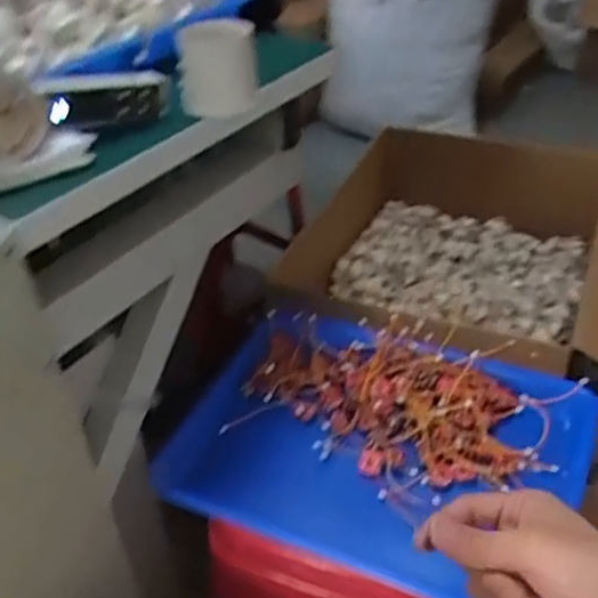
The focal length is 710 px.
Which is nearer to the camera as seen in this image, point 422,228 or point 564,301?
point 564,301

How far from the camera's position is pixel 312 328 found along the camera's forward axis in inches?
28.48

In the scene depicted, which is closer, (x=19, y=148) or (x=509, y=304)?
(x=19, y=148)

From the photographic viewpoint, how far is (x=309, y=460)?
0.620 m

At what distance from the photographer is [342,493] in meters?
0.590

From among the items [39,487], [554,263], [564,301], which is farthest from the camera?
[554,263]

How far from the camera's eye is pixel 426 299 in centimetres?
120.7

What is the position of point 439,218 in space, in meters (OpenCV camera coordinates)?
(0.274, -0.156, 1.392)

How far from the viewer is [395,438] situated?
62.5 cm

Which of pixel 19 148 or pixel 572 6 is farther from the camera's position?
pixel 572 6

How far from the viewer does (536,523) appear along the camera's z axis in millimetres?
393

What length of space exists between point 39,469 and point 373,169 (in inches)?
38.61

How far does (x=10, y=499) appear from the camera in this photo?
1.843 ft

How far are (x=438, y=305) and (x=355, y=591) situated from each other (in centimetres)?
69.7

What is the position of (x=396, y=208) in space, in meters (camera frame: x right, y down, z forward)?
(0.188, -0.175, 1.384)

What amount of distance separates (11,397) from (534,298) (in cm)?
86.8

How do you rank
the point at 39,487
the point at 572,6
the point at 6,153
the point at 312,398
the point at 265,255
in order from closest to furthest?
the point at 6,153 → the point at 39,487 → the point at 312,398 → the point at 265,255 → the point at 572,6

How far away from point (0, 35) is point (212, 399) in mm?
371

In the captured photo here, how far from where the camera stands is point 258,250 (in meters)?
1.601

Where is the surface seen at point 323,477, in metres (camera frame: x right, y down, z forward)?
(0.021, 0.152, 0.605)

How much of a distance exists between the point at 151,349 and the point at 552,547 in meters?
0.325

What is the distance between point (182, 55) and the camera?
50.7 centimetres

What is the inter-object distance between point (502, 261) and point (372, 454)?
777 millimetres
